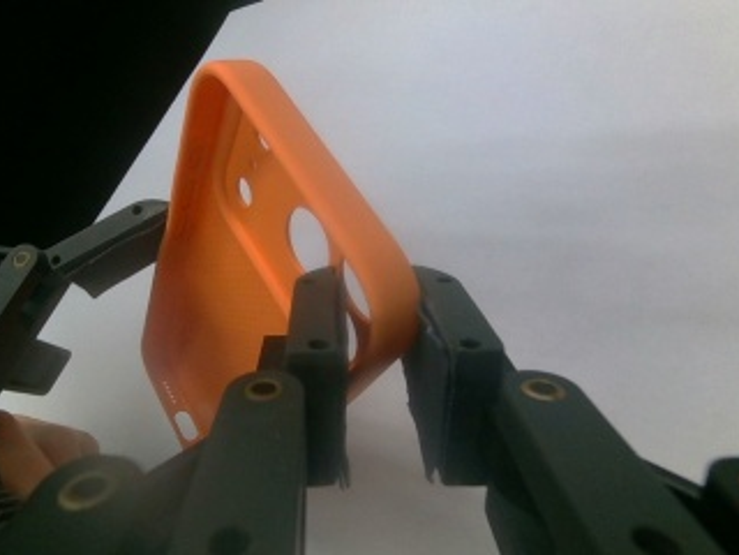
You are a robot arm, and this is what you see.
By my estimate, the spot at x=663, y=424 is 17.6 centimetres from the camera.
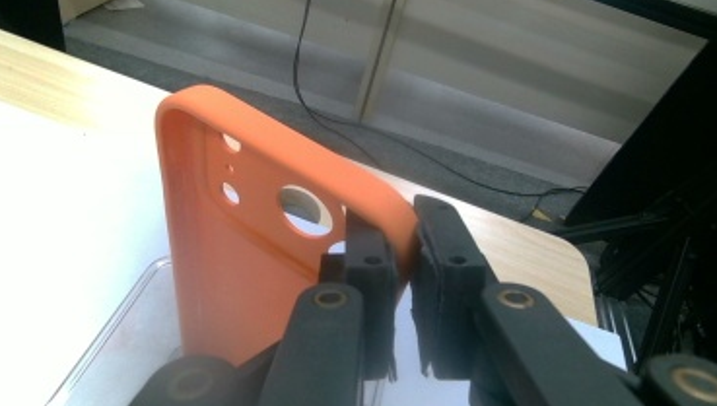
By my estimate, the spot at x=581, y=241 is 123.5 centimetres from the camera.
